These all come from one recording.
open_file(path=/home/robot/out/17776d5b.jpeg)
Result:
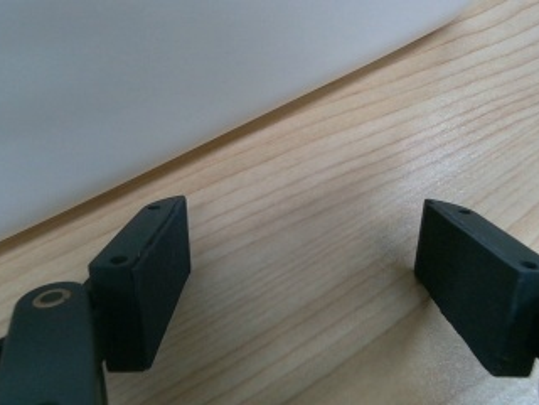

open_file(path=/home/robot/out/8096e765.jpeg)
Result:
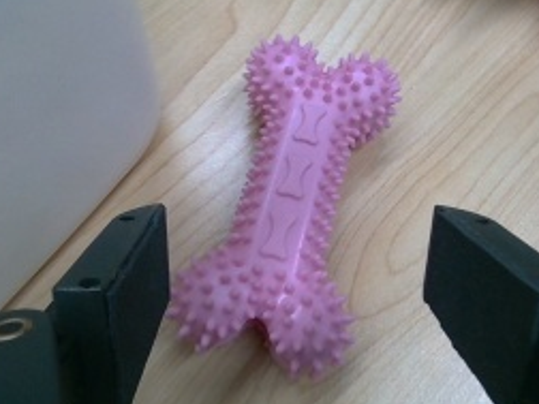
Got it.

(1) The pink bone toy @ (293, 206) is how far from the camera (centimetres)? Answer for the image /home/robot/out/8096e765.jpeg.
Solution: I'd say 14.7cm.
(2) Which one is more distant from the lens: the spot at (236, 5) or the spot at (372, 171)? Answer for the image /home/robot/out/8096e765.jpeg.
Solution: The spot at (236, 5) is deeper.
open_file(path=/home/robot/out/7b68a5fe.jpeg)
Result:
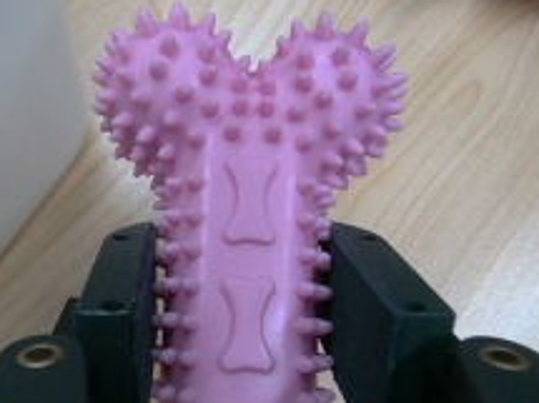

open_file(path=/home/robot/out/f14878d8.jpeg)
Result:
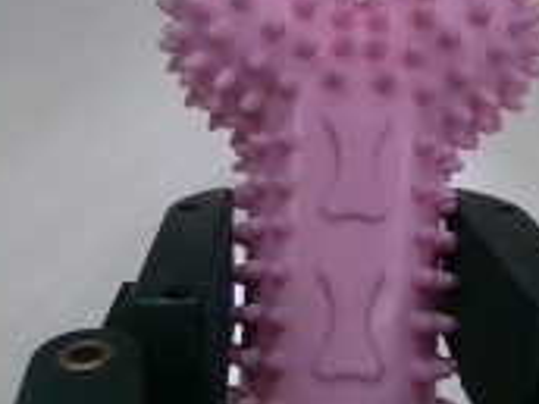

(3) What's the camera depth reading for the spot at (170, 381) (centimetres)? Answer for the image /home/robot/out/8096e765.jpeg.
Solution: It's about 15.2cm away.
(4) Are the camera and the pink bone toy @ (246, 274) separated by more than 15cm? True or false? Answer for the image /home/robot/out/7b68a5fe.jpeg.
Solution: false
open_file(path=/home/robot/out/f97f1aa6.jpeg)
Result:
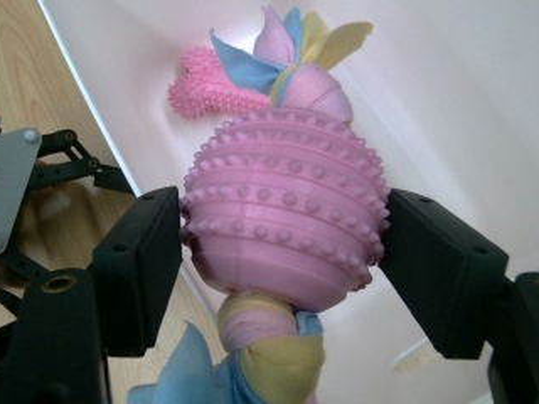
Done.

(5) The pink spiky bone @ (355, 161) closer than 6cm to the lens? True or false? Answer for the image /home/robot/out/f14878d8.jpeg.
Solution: false
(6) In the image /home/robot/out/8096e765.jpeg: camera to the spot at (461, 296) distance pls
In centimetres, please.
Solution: The camera is 9.1cm from the spot at (461, 296).
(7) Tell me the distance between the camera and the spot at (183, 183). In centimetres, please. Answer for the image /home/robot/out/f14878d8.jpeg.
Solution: It's roughly 27.6cm from the lens.
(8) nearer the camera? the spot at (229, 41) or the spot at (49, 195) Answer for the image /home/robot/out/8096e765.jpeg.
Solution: The spot at (49, 195) is in front.
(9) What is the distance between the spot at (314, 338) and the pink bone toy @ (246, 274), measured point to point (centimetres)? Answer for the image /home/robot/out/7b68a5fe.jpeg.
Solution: ~1.5cm
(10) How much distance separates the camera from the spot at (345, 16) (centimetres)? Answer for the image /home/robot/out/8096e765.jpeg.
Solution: About 21.5cm.
